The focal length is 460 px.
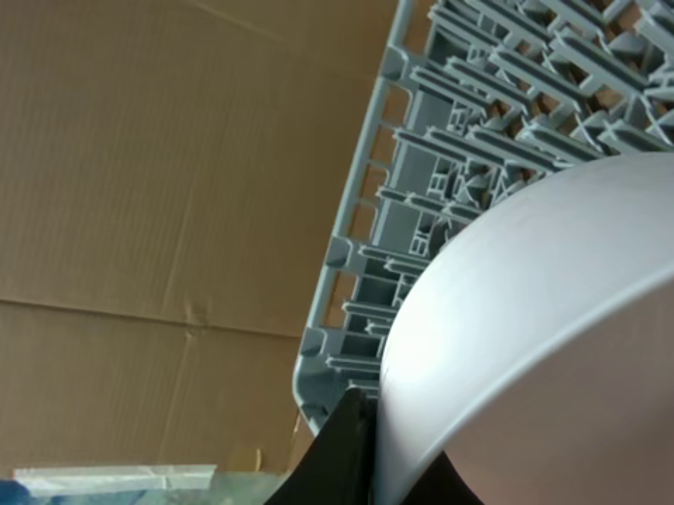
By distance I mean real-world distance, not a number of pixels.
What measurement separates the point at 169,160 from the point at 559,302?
0.564 m

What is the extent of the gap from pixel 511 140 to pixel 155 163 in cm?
42.0

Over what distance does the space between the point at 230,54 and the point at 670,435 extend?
572 mm

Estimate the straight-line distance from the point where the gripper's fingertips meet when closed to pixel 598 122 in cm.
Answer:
28.4

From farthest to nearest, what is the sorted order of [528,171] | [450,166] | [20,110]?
[20,110], [450,166], [528,171]

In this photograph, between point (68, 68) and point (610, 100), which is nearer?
point (610, 100)

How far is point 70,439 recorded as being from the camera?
587 mm

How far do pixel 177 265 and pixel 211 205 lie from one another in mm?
86

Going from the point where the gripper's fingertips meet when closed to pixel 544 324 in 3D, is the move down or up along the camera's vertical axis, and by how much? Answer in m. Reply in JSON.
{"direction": "up", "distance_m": 0.024}

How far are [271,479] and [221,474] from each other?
7.8 cm

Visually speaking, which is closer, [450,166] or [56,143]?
[450,166]

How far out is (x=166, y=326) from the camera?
0.602 m

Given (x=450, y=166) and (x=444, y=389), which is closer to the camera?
(x=444, y=389)

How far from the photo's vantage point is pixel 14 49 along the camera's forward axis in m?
0.491

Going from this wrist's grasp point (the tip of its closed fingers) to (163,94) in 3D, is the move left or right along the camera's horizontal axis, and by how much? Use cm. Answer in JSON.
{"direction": "left", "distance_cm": 20.7}

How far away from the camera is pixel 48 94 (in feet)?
1.667

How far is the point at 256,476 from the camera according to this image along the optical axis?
69.2 cm

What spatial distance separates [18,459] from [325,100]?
0.576 metres

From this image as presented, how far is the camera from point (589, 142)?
295 mm

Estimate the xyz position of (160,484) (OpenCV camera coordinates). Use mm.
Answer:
(-238, 316, 640)

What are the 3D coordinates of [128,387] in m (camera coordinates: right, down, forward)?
(-0.262, 0.171, 0.600)

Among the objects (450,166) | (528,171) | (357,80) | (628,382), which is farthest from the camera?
(357,80)

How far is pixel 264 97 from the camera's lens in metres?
0.586

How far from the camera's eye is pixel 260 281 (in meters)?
0.634

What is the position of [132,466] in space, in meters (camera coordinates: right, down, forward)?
(-0.267, 0.282, 0.622)

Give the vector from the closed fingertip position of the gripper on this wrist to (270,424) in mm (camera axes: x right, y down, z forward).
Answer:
(-104, 220, 588)

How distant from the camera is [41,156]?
517mm
